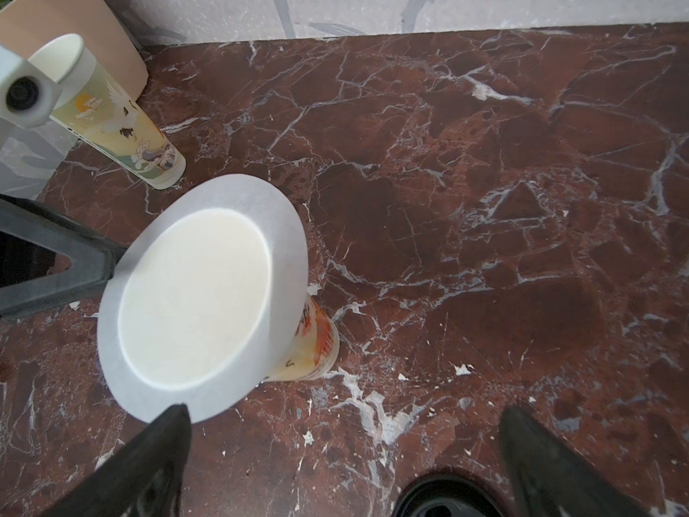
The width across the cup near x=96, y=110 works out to 7 cm.
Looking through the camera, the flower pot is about 44 cm away.
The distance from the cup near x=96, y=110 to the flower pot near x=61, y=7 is 23 cm.
